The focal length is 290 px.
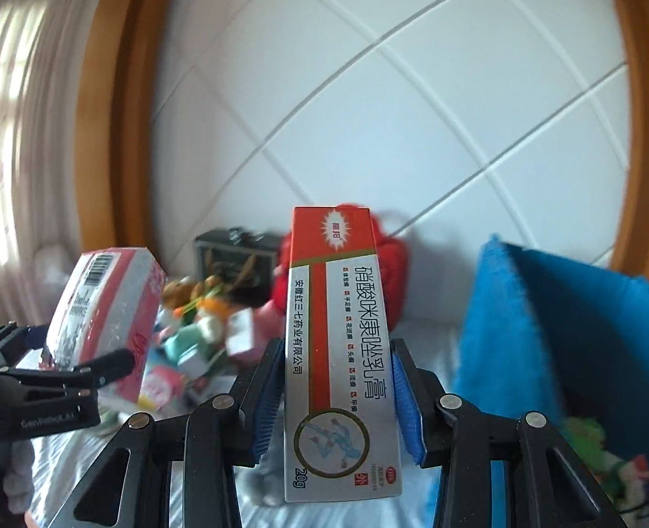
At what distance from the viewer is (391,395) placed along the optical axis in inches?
3.82

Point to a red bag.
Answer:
[391, 273]

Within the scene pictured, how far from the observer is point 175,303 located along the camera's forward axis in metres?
0.63

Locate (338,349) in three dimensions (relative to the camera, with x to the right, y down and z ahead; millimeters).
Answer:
(5, 32, 109)

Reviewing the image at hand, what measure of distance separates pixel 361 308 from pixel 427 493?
393 millimetres

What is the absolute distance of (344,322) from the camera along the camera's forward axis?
0.382 feet

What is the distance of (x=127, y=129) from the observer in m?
0.72

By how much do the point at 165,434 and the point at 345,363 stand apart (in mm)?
68

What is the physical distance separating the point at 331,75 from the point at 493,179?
19.02 inches

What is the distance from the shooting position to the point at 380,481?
78 millimetres

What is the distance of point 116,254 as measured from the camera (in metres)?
0.19

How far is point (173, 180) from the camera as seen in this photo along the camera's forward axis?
2.813 ft

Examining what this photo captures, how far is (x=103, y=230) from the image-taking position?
2.689 feet

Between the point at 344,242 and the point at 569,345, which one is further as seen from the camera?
the point at 569,345

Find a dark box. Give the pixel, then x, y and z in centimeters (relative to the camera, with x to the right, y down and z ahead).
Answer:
[234, 249], at (-23.5, -3.8, 74.0)

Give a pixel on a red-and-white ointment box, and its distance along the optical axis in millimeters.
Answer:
(338,358), 106 millimeters

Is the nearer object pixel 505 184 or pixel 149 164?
pixel 505 184

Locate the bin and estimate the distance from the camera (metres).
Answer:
(533, 349), 0.177 metres

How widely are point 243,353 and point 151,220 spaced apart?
70.7 centimetres

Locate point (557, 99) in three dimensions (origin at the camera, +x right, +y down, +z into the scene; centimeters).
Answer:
(58.7, -42.7, 48.1)

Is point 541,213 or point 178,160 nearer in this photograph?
point 541,213
